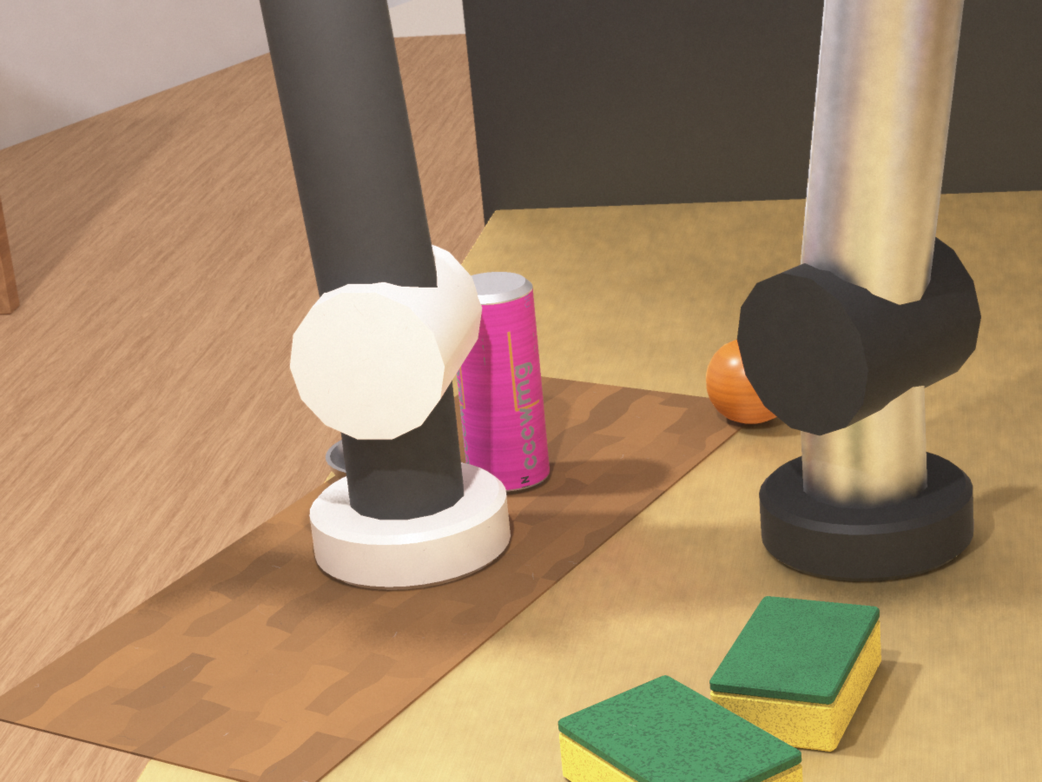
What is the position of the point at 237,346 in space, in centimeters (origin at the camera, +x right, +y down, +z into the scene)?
(-46.6, -7.3, 371.6)

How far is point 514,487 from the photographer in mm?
1430

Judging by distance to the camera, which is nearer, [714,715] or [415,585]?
[714,715]

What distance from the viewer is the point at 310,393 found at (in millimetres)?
1292

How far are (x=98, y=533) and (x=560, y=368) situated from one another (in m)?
1.544

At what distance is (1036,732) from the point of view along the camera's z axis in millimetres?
1110

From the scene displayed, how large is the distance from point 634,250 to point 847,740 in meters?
0.827

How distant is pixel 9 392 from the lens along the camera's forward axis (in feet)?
11.833

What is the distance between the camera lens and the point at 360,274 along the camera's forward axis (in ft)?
4.181

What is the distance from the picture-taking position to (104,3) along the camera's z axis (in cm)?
533.8

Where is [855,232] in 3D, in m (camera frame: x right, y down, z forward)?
(0.181, -0.086, 1.222)

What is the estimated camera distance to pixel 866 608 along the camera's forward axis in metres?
1.177

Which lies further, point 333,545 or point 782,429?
point 782,429

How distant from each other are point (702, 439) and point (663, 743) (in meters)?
0.447

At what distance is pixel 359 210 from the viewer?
126.1cm

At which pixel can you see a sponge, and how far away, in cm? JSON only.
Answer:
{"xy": [801, 669], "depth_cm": 112.3}

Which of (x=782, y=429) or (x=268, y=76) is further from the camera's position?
(x=268, y=76)

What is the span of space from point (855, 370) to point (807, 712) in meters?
0.213
